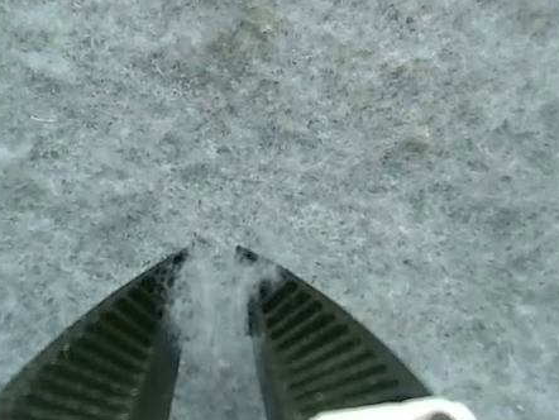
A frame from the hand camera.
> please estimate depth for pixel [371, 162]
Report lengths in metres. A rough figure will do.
0.14
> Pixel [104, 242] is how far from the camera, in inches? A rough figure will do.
5
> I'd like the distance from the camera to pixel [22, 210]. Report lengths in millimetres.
139
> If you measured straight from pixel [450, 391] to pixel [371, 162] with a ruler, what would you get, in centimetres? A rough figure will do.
6
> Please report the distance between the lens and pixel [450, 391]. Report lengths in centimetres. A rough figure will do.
14
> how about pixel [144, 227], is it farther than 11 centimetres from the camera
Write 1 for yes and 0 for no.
1
